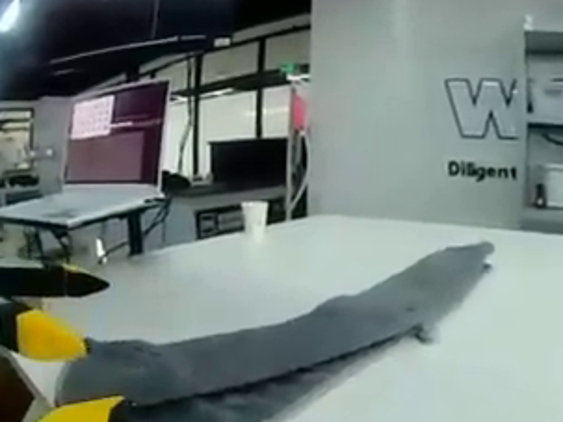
(1) Of pixel (487,212) and the paper cup located at (255,216), which has the smaller depth? Answer in JSON.
Solution: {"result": "paper cup located at (255,216)"}
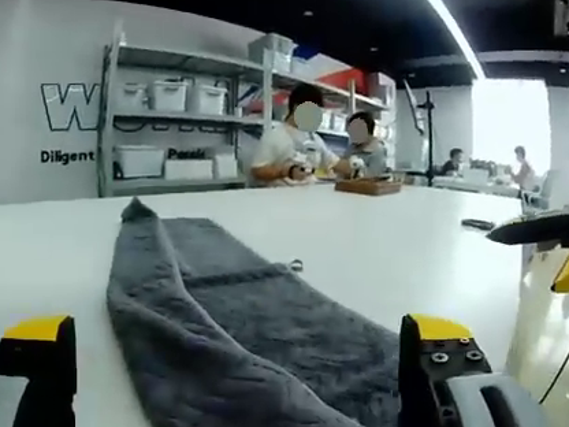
(2) Of pixel (312,103) and pixel (231,210), which has the smaller depth? Answer in JSON.
Solution: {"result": "pixel (231,210)"}
